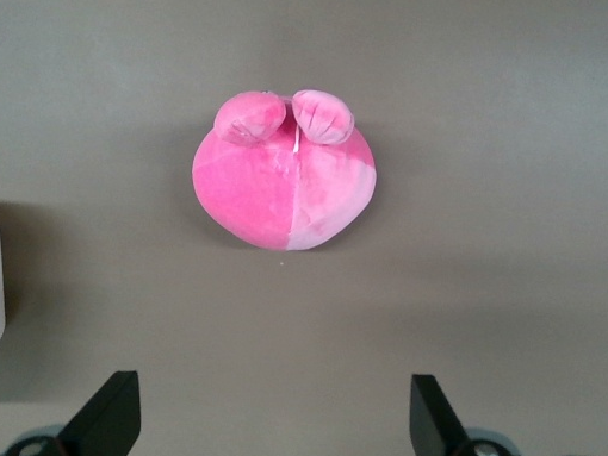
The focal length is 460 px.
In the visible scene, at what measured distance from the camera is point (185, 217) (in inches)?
21.87

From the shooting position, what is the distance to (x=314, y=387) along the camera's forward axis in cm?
59.6

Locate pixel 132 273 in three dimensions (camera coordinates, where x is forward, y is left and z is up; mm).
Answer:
(566, 209, -55)

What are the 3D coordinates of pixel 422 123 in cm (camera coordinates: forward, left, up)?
(54.0, -14.0, 12.4)

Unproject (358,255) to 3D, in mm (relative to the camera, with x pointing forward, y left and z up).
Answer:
(567, -67, -33)

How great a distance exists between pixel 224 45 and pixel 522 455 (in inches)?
25.54

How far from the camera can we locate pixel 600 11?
52.1 cm

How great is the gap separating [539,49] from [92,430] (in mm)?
586

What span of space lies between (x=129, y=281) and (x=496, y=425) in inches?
20.08

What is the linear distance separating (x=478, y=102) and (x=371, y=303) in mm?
274

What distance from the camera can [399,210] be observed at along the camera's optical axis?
21.95 inches

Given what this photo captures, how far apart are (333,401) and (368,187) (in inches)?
11.63

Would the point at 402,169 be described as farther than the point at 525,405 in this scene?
No

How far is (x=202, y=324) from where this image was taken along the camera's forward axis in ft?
1.899

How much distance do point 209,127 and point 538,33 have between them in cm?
39.8

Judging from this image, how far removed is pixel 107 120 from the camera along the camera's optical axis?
1.752ft

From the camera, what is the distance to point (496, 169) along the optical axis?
55.0 centimetres

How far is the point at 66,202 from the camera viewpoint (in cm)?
55.0

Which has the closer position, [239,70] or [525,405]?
[239,70]

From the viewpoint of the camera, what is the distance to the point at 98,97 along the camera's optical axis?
1.736 ft

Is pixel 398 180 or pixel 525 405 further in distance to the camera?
pixel 525 405
